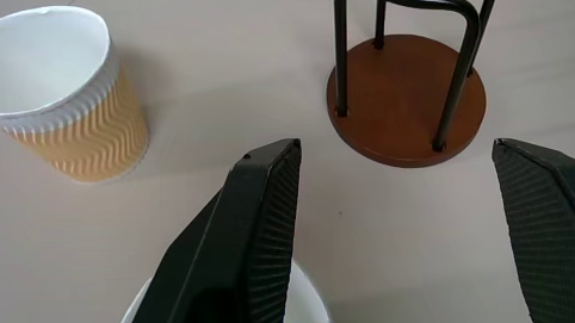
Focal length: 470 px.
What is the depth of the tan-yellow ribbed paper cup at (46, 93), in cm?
25.4
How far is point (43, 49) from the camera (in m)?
0.256
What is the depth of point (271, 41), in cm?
35.2
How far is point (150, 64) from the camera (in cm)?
34.1
